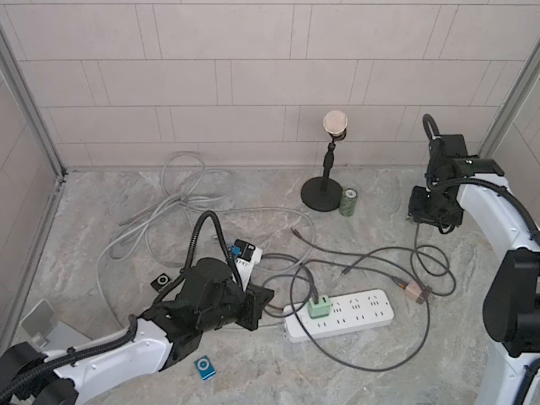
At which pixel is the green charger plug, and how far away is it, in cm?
(319, 309), 88.0 cm
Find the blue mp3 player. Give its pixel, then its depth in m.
(205, 368), 0.854 m
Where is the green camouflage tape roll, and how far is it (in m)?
(349, 197), 1.067 m
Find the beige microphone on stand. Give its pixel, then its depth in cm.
(322, 194), 113.8 cm
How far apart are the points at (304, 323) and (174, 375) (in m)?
0.28
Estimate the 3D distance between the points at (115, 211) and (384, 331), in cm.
69.6
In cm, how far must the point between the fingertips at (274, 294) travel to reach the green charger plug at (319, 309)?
11.2
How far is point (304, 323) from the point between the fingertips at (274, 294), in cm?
11.5
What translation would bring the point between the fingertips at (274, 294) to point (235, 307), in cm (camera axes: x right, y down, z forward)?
-7.0, 0.0, -10.1
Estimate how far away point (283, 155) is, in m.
1.22
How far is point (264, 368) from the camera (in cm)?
86.7
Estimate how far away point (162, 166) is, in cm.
117.4
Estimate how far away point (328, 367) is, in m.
0.87
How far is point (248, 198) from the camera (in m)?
1.14
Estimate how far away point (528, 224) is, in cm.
57.0
